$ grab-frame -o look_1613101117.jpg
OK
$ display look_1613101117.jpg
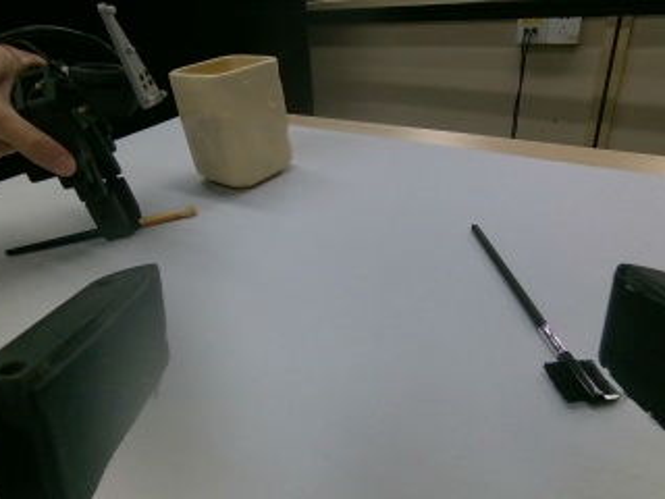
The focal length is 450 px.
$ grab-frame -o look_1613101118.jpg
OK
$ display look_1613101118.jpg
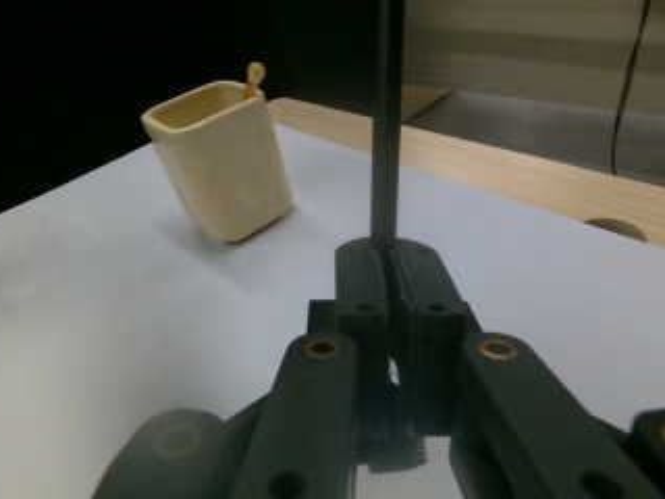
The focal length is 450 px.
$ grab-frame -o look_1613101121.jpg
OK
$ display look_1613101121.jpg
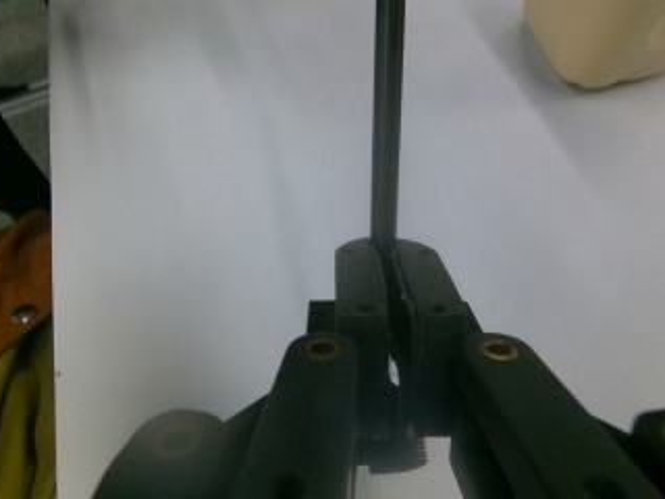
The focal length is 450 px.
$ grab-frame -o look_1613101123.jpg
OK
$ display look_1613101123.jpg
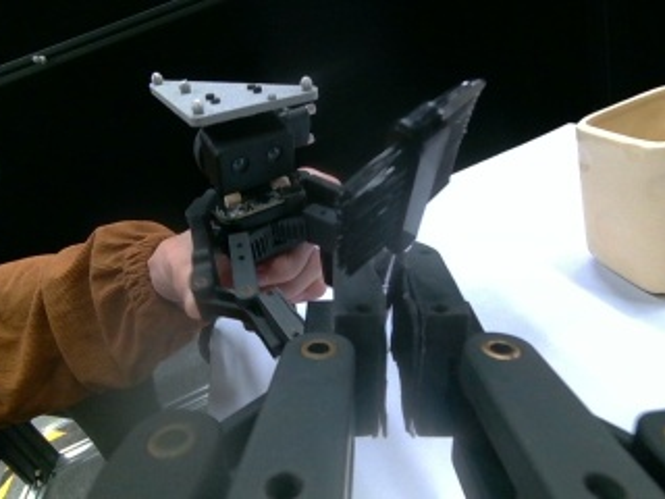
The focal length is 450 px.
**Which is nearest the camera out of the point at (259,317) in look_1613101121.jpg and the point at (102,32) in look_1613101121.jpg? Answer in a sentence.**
The point at (259,317) in look_1613101121.jpg is the nearer one.

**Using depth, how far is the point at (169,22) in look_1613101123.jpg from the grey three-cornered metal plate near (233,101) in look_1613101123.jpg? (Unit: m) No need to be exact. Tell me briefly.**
approx 0.67 m

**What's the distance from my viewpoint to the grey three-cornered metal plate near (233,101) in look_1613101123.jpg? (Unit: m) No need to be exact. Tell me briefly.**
Roughly 0.22 m from the viewpoint.

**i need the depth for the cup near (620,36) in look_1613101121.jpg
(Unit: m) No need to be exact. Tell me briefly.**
Roughly 0.22 m from the viewpoint.

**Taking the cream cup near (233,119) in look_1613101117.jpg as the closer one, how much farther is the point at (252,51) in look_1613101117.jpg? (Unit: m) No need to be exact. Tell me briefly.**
Close to 0.84 m.

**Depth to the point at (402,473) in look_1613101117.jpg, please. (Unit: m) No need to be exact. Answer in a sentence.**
I'd estimate 0.18 m.

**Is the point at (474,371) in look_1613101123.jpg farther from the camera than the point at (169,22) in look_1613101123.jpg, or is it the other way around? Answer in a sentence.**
The point at (169,22) in look_1613101123.jpg sits farther back.

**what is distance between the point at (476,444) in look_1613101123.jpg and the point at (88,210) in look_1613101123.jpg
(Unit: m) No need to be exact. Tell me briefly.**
Best guess: 0.93 m.

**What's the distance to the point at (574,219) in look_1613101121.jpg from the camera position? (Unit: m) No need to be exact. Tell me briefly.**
About 0.23 m.

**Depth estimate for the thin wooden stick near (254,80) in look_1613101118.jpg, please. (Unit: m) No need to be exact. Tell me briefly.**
0.33 m from the camera.

